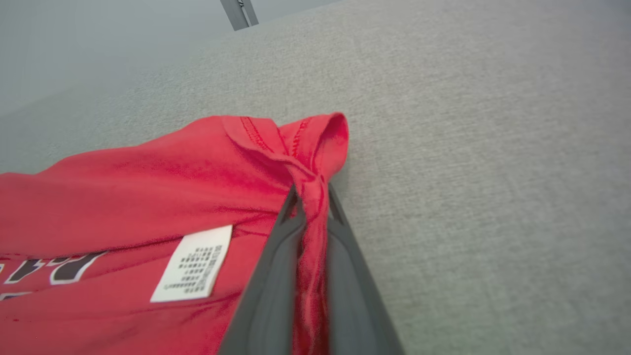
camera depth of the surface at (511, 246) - 9.6cm
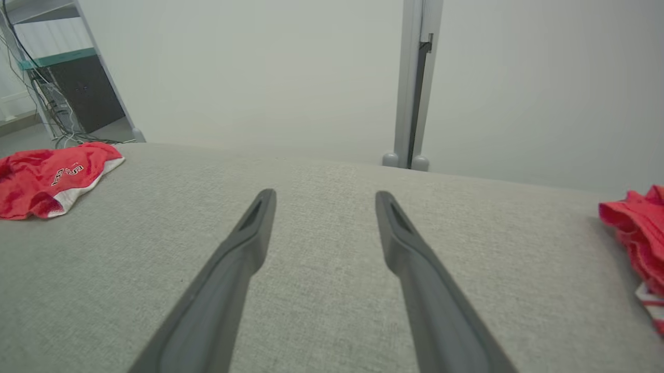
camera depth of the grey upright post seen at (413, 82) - 52.4cm
